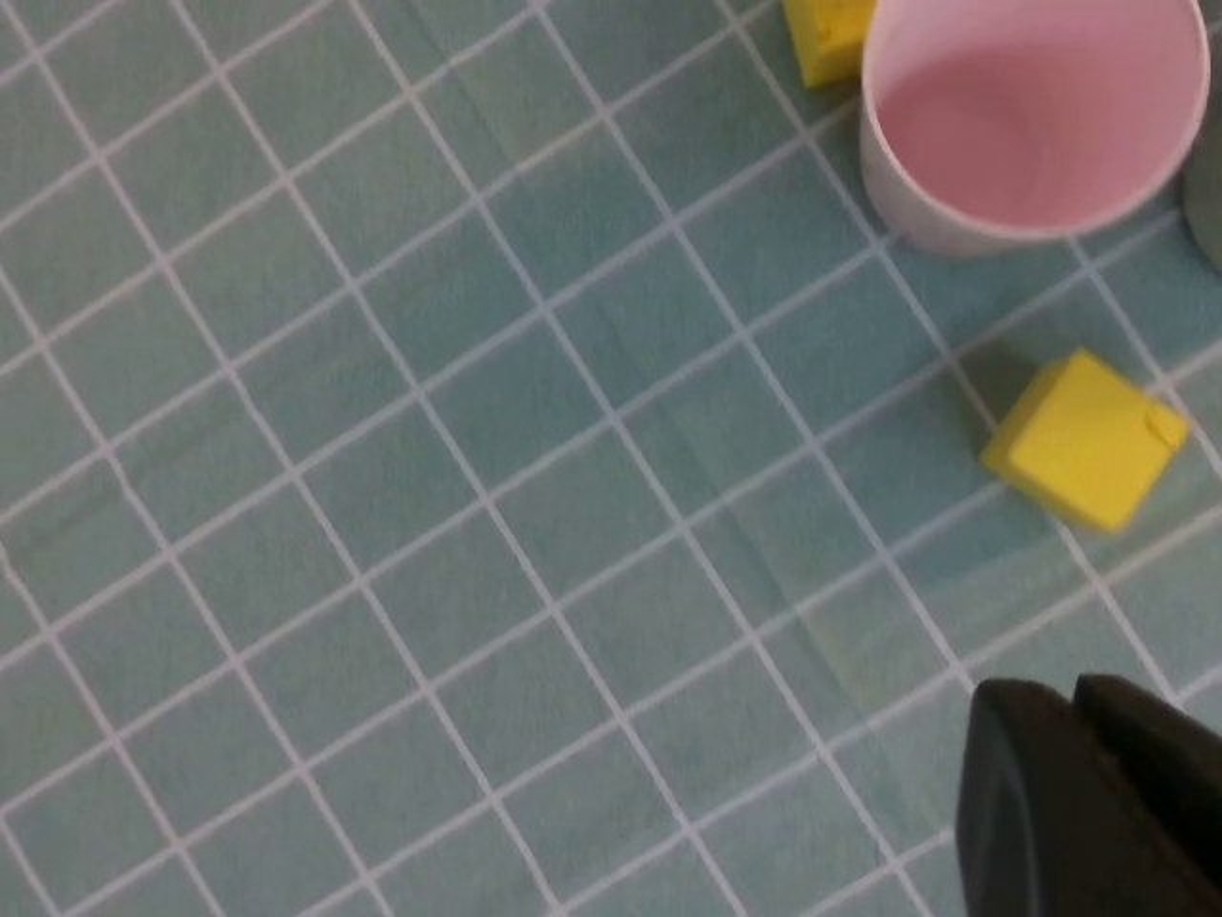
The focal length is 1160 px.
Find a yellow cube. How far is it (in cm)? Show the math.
Position in the image: (1085, 438)
Opposite edges: (1020, 398), (1151, 488)
Size in pixels = sqrt((1151 - 1020)**2 + (488 - 398)**2) = 159 px
Physical size ~ 4.4 cm
Depth = focal length * physical size / size in pixels = 1160 * 4.4 / 159 = 32.1 cm
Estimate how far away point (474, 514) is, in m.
0.38
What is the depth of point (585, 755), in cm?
36.9
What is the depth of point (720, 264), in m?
0.37
